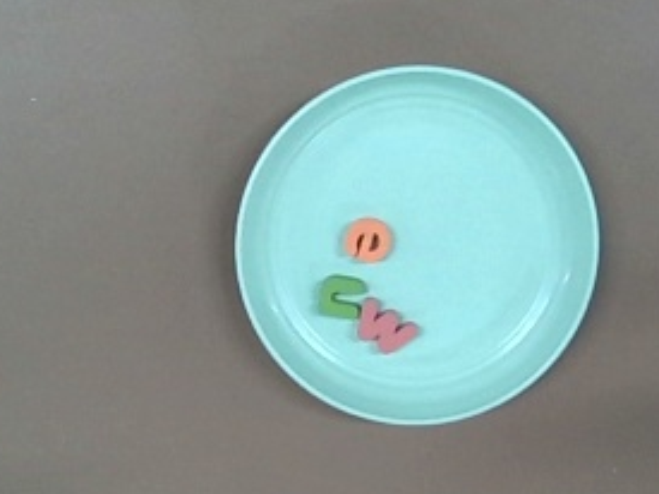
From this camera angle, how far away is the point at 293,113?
0.526 meters

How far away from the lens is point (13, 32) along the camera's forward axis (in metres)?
0.525

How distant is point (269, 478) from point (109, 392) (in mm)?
110

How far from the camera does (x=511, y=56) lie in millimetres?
515

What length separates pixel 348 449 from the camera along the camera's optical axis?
1.818 feet

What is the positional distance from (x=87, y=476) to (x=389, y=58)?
1.007 ft

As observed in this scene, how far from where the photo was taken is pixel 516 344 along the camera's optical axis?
529 mm

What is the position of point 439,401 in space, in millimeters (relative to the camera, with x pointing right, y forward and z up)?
(64, 531, -90)

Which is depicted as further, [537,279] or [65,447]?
[65,447]

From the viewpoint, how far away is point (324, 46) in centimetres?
51.9

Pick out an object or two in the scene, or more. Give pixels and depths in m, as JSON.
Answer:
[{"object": "green plate", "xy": [504, 185], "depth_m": 0.521}]

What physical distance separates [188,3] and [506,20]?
0.173 metres

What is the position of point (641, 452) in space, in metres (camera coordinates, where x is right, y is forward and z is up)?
(0.188, 0.546, -0.124)

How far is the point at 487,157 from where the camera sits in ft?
1.702

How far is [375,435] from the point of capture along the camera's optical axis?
0.552m

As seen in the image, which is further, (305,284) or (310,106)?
(305,284)

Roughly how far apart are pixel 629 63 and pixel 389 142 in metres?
0.138
